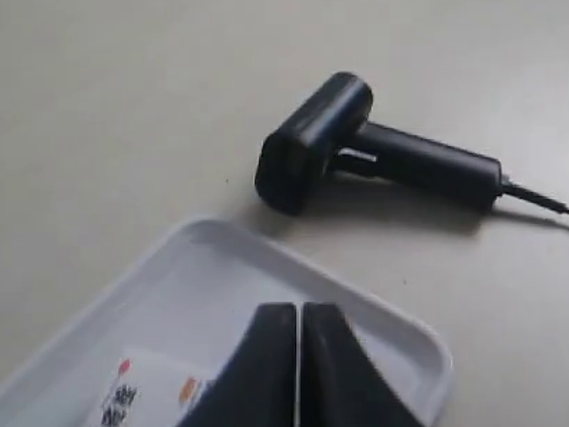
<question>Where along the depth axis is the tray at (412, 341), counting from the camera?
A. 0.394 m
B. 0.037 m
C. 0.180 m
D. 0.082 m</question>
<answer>A. 0.394 m</answer>
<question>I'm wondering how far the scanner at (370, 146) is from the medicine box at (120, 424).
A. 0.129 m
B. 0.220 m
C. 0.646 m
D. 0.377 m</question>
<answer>B. 0.220 m</answer>
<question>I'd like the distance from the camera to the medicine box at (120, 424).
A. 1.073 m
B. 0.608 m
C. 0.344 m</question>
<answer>C. 0.344 m</answer>
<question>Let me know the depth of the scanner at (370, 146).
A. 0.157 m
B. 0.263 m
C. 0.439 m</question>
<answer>C. 0.439 m</answer>
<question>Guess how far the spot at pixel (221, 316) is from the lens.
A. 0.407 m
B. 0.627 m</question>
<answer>A. 0.407 m</answer>
